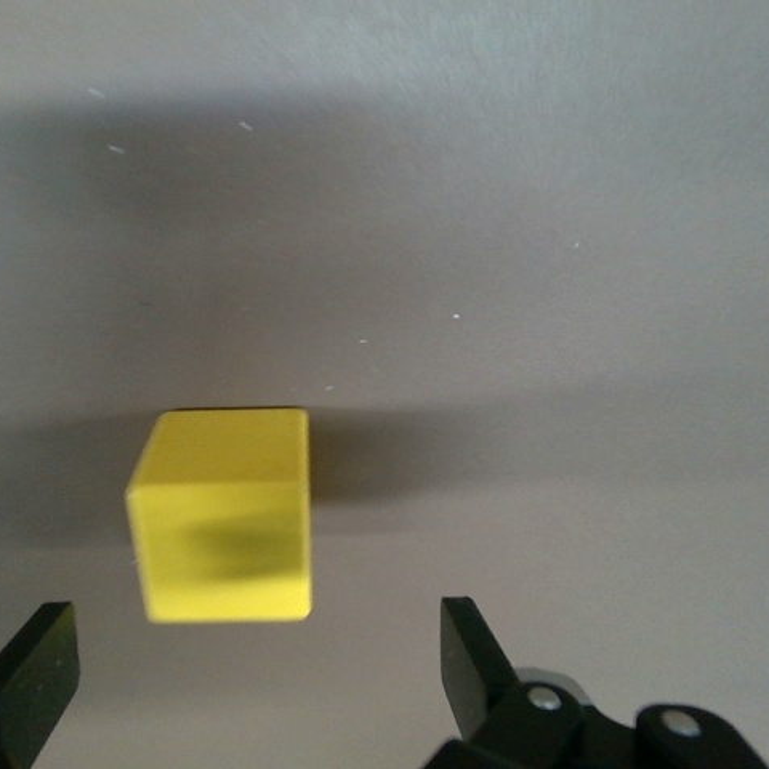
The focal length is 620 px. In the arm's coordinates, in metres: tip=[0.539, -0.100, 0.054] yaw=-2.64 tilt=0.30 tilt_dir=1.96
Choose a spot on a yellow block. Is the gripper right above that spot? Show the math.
Yellow block: at (225, 516)
Spot straight below the gripper: (266, 551)
Error right in the picture ≈ -0.012 m
Error up in the picture ≈ 0.012 m
Picture right, in the arm's axes = (cos(yaw), sin(yaw)) = (cos(-2.64), sin(-2.64)) = (-0.877, -0.481)
Picture up, in the arm's axes = (-sin(yaw), cos(yaw)) = (0.481, -0.877)
Move = error right × picture right + error up × picture up = -0.012 × (-0.877, -0.481) + 0.012 × (0.481, -0.877) = (0.016, -0.005) m
New position = tip + move = (0.539, -0.100) + (0.016, -0.005) = (0.555, -0.105) m
Length of the move = √(0.016² + (-0.005)²) = 0.017 m
Lined up (within 0.02 m)? 0.017 < 0.02, so yes
